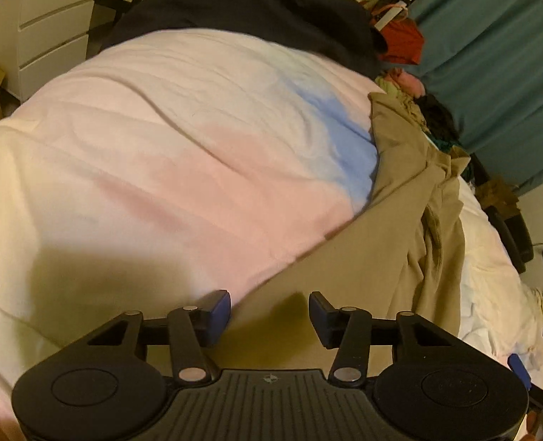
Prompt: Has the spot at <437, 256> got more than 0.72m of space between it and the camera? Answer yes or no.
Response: no

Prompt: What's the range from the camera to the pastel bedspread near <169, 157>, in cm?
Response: ~18.2cm

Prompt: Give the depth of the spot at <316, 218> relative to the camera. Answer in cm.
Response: ~23.4cm

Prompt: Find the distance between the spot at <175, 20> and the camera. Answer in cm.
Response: ~28.4cm

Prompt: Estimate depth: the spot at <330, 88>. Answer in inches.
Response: ~14.8in

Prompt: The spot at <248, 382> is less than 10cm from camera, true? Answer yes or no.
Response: yes

